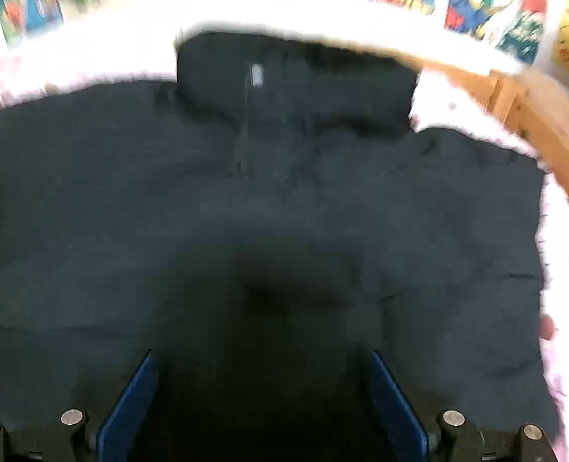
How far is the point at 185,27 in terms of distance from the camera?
0.554 m

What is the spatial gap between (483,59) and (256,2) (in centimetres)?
50.9

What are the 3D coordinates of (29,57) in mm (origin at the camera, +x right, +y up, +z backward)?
(-661, 503, -539)

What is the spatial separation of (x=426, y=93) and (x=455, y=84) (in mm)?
201

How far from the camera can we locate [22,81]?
316mm

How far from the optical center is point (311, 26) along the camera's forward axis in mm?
553

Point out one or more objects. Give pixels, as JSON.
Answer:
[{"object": "jacket", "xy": [257, 206]}]

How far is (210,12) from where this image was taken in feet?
1.745

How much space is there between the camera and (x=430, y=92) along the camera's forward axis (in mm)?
433

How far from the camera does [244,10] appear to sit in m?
0.530

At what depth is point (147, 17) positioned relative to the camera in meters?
0.525

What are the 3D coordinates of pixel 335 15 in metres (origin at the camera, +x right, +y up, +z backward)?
(0.111, 0.444, -0.529)

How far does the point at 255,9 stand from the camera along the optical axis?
0.529 meters
